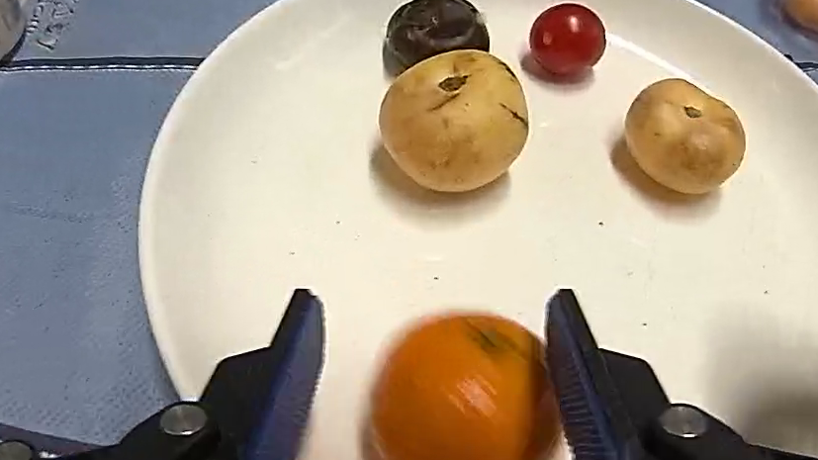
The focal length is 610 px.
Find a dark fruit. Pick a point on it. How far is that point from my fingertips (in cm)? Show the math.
Where the fingertips would meet: at (435, 308), depth ≈ 13.1 cm
Dark fruit: at (436, 32), depth ≈ 22.8 cm
Ahead = object depth − fingertip depth = 22.8 − 13.1 = 9.7 cm
Right of the fingertips ≈ 0.0 cm
Down from the fingertips ≈ -8.0 cm
Distance = √(ahead² + right² + down²) = √(9.7² + 0.0² + (-8.0)²) = 12.6 cm
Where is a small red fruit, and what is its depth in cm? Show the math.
Position in the image: (568, 40)
Opposite edges: (563, 82), (571, 3)
Span in pixels = √((571 − 563)² + (82 − 3)²) = 79 px
Actual span ≈ 3.2 cm
Distance from the camera = focal length × actual span ÷ span in pixels = 610 × 3.2 ÷ 79 = 24.7 cm
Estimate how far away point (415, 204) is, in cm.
20.0
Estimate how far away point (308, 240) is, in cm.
18.5
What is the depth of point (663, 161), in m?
0.200
